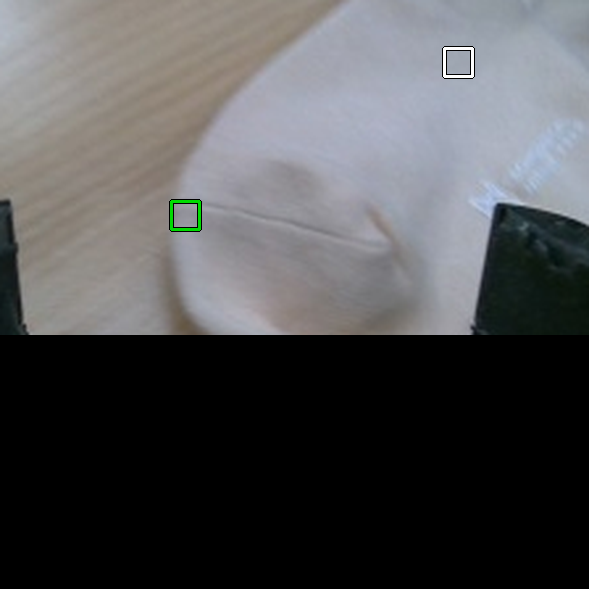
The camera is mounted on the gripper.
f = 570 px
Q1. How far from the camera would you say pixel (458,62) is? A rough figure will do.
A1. 19 centimeters

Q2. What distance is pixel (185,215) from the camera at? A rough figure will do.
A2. 13 centimeters

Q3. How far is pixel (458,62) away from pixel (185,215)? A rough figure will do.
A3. 10 centimeters

